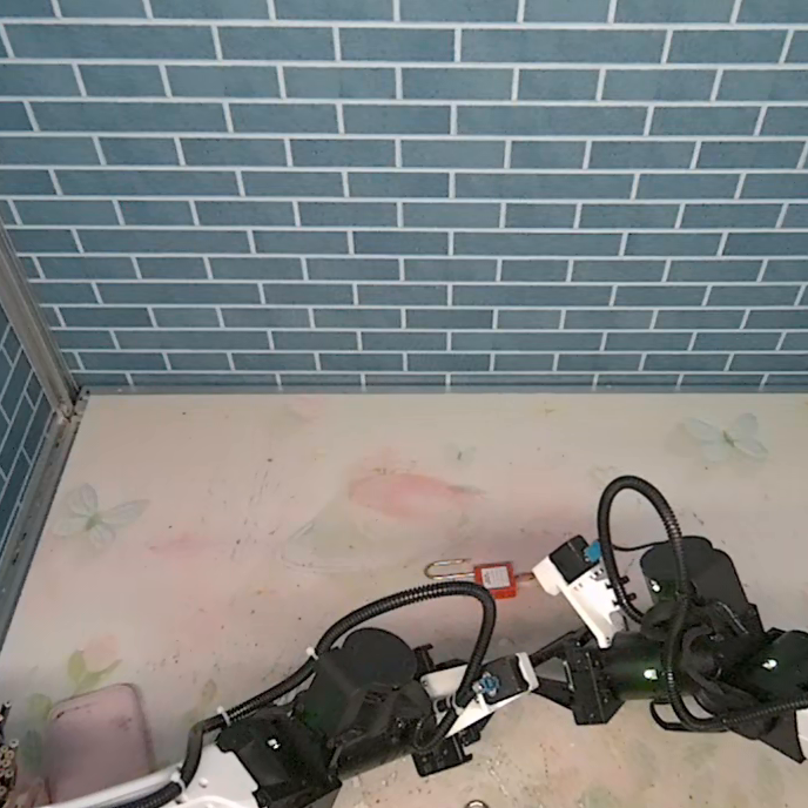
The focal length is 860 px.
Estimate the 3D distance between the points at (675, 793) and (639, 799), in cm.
4.1
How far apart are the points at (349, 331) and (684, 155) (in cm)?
48.3
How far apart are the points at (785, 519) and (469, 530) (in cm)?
40.4
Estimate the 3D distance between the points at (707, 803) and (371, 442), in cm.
61.1
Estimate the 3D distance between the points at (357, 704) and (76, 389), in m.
0.859
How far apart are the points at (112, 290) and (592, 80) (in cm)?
66.0
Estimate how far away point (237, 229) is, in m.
1.066
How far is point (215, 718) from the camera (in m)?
0.646
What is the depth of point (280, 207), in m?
1.045
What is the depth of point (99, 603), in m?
1.040
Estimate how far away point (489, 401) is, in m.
1.240
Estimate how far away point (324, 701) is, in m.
0.619
